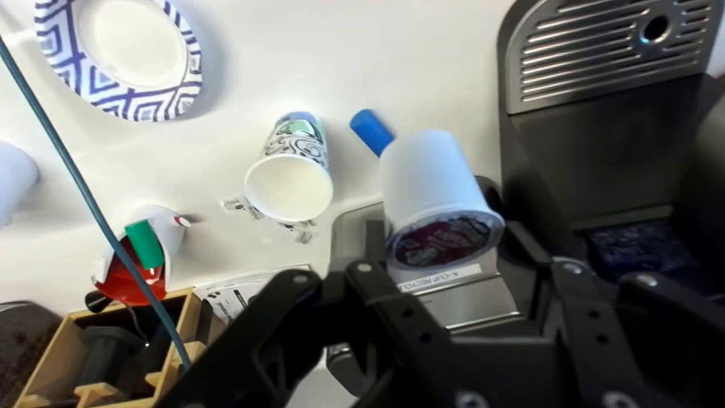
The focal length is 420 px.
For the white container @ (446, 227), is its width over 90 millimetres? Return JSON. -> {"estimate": false}
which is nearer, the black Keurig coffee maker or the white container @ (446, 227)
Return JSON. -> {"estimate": "white container"}
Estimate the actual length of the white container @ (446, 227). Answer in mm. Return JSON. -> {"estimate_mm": 56}
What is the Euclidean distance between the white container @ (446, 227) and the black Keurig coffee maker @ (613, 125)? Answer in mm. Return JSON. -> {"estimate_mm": 342}
